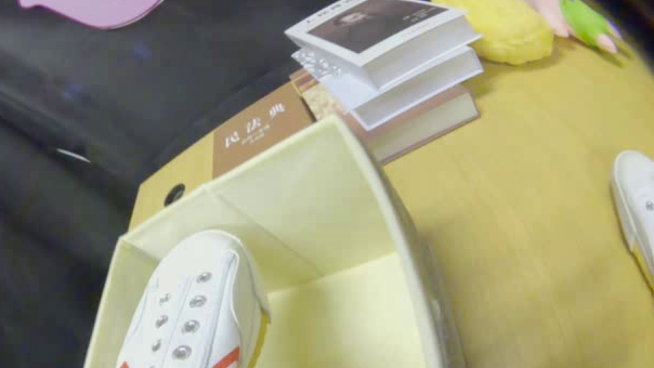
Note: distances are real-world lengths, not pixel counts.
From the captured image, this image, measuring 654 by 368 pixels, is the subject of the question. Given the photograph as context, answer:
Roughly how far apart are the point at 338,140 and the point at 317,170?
2.9 cm

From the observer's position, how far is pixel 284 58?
85.8 centimetres

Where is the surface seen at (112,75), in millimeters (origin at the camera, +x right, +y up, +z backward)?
(-490, 354, -751)

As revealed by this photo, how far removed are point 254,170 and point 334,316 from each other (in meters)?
0.159

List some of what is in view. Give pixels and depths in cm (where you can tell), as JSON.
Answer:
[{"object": "open pale yellow storage box", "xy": [336, 201], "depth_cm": 23.9}, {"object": "white canvas shoe", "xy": [184, 337], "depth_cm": 12.6}, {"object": "wooden table", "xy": [541, 288]}]

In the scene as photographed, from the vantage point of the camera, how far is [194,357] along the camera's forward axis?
0.117 m

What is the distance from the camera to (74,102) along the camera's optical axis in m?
0.745

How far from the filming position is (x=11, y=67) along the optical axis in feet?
2.057

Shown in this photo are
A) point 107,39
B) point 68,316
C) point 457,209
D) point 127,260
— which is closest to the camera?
point 127,260

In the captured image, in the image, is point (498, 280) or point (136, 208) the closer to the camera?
point (498, 280)

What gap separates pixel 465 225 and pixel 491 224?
2.5cm

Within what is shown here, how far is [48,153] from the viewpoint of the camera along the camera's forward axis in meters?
0.723

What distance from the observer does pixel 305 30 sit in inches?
20.45

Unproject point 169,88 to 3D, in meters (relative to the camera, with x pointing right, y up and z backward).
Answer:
(-0.364, 0.299, -0.818)

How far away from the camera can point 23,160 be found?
0.647m

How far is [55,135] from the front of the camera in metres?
0.751

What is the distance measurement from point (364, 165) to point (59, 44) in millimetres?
915
